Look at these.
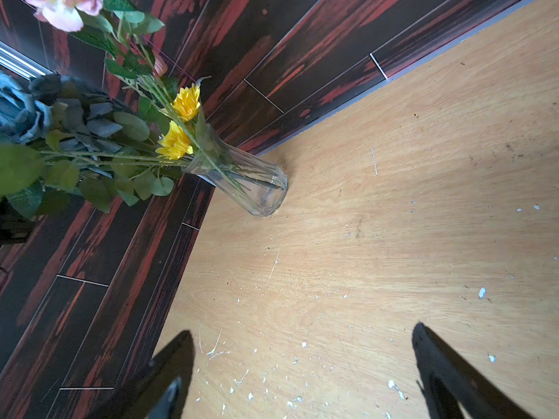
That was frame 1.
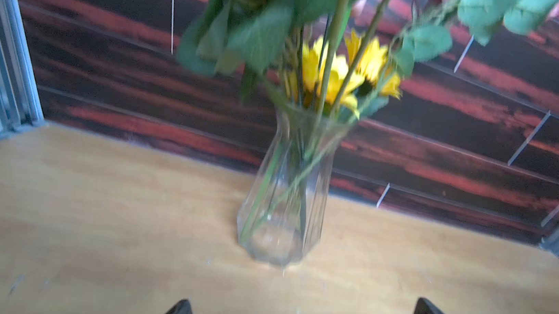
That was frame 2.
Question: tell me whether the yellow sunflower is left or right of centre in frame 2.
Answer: Right

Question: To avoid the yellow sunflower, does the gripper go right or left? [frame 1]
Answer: Right

